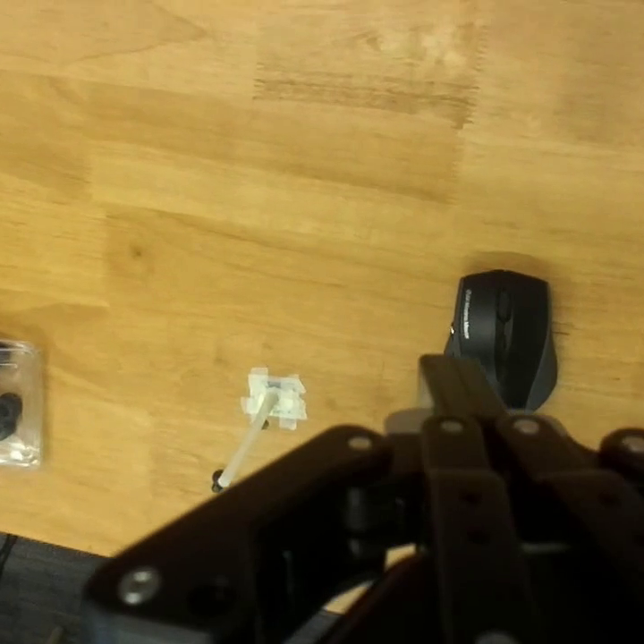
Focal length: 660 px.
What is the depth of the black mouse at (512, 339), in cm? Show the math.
Actual span ≈ 6.6 cm
Opposite edges: (451, 326), (554, 349)
Apparent span = √((554 - 451)² + (349 - 326)²) = 106 px
Depth = focal length · actual span / apparent span = 660 · 6.6 / 106 = 41.1 cm
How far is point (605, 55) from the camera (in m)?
0.37
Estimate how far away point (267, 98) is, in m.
0.41
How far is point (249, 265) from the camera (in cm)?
45.2
